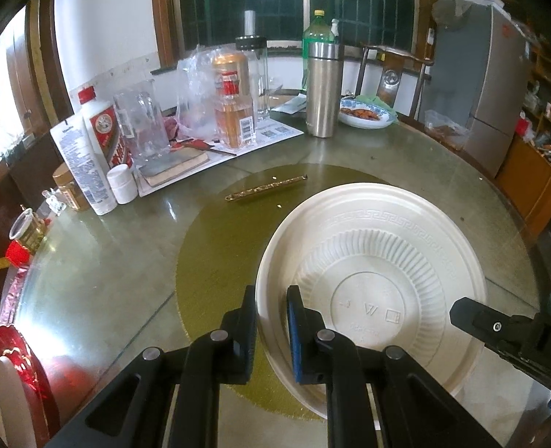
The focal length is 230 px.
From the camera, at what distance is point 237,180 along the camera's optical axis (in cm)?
31.2

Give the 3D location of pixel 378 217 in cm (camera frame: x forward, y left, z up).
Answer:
(15.1, -7.5, 0.6)

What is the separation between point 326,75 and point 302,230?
1.062 ft

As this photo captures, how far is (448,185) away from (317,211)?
1.238 ft

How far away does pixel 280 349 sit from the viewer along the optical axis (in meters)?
0.087

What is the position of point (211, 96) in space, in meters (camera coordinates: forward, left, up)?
(0.329, 0.107, 0.218)

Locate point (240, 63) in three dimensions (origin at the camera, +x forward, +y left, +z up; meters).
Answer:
(0.303, 0.057, 0.268)

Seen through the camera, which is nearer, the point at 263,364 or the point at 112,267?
the point at 263,364

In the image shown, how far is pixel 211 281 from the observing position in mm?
205

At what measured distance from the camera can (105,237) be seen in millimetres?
263

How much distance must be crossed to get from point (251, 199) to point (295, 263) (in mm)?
160

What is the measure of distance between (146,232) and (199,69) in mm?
275

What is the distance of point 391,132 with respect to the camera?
1.561 feet

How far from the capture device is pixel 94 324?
178 mm

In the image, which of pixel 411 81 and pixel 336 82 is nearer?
pixel 336 82

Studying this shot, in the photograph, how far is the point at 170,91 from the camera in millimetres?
1175

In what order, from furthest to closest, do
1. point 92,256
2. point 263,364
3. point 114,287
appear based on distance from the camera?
point 92,256 → point 114,287 → point 263,364

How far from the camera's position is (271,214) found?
0.263 metres

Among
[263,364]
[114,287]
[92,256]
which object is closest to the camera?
[263,364]

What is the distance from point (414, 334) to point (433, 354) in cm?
2.3

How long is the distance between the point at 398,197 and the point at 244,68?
1.061 ft

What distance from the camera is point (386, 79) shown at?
97.4 cm

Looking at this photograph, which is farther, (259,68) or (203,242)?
(259,68)
